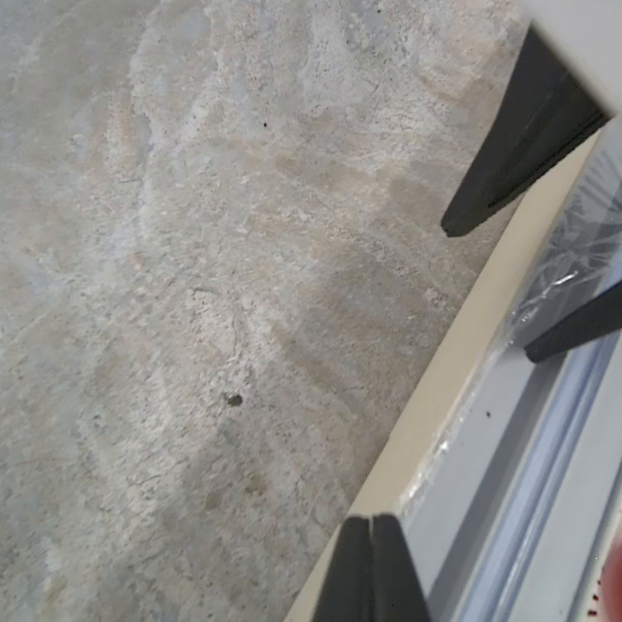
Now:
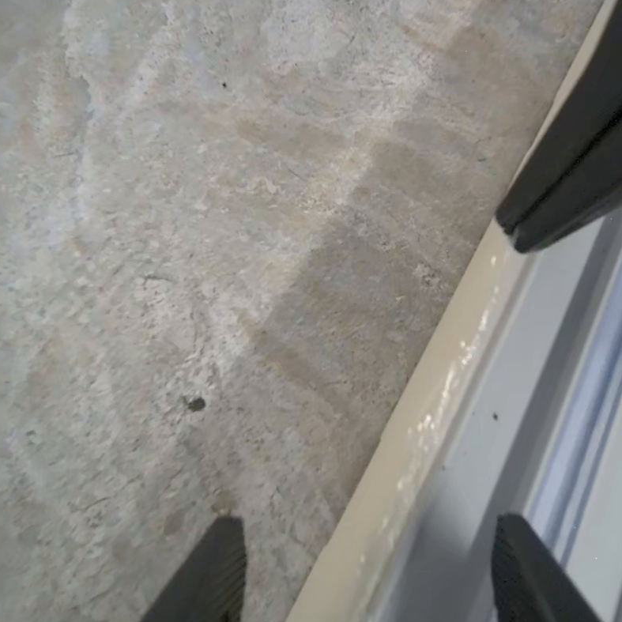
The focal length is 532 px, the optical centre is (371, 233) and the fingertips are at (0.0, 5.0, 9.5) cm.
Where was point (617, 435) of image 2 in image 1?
[586, 440]
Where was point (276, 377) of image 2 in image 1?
[303, 380]
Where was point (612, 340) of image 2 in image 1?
[585, 360]
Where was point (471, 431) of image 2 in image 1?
[468, 424]
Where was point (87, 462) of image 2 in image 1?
[142, 444]
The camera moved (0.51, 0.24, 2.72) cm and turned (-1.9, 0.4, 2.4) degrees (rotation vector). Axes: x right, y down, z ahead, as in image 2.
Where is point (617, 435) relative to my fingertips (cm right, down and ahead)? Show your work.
Same point in image 1: (586, 440)
Lens distortion: small
With the camera's turn undone = (586, 440) rotated by (1.9, -0.4, -2.4) degrees = (587, 410)
Shift in x = 587 − 617 = -30 px
Pixels from centre = 587 − 371 = 216 px
Depth = (focal length × move right − pixels from centre × move ahead) / shift = (532 × 0.51 − 216 × 2.72) / (-30) = (271.32 − 587.52) / (-30) = -316.2 / (-30) = 10.5 cm
Right of the camera ≈ 4.9 cm
Down from the camera ≈ 3.8 cm
Offset = (right, down, depth) − fingertips = (4.9, 3.8, 10.5) − (0.0, 5.0, 9.5) = (4.9, -1.2, 1.0) cm
Between the fingers? no
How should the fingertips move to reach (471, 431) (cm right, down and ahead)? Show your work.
Same point in image 1: (468, 424)
Lens distortion: small, but non-square pixels can throw off triangulation
Depth by eye ≈ 11.1 cm
Right of the camera ≈ 2.1 cm
Down from the camera ≈ 3.9 cm
Offset = (right, down, depth) − fingertips = (2.1, 3.9, 11.1) − (0.0, 5.0, 9.5) = (2.1, -1.1, 1.6) cm
Between the fingers? no
